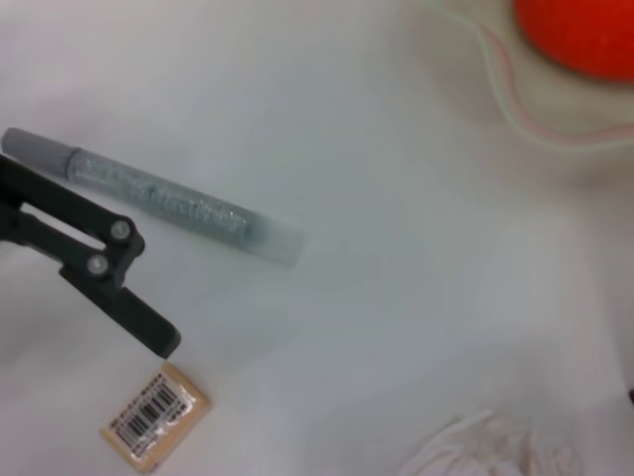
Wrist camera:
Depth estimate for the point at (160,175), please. 250 millimetres.
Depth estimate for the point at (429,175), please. 245 millimetres.
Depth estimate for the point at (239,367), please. 222 millimetres.
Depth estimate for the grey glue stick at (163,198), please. 234 millimetres.
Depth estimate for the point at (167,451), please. 210 millimetres.
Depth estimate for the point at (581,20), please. 224 millimetres.
